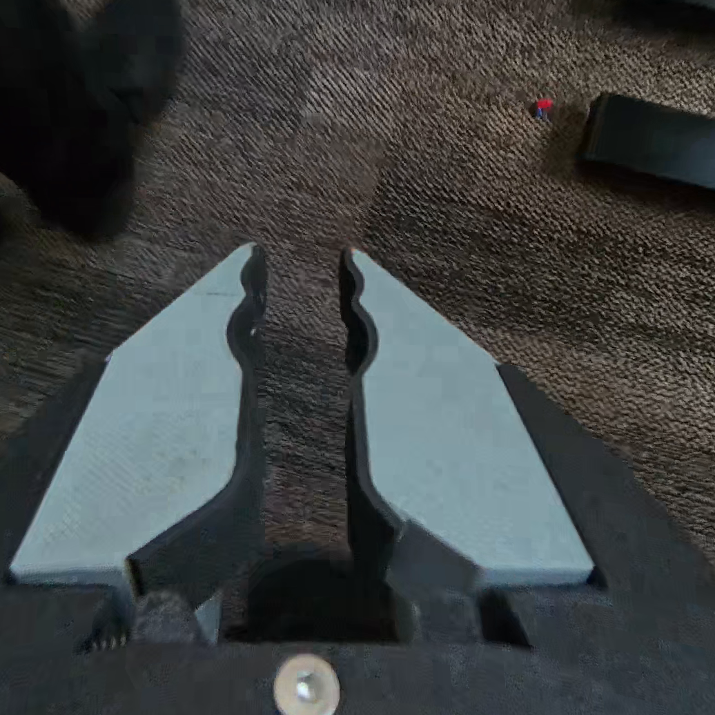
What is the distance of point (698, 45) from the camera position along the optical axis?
2.077ft

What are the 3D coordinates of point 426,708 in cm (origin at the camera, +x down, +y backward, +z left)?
(3.0, -5.2, -0.5)

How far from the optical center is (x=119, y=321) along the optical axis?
2.032 ft

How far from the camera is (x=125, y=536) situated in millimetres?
66

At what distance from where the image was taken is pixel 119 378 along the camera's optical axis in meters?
0.09

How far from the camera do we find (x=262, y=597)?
0.63 m

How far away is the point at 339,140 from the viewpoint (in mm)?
621

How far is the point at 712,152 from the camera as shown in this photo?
609 mm

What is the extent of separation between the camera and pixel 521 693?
0.05 meters

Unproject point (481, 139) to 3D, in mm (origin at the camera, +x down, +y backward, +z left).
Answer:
(-250, -628, -136)

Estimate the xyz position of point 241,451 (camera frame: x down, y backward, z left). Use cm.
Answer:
(1.3, -7.9, 1.7)

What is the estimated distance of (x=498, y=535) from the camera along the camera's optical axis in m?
0.07
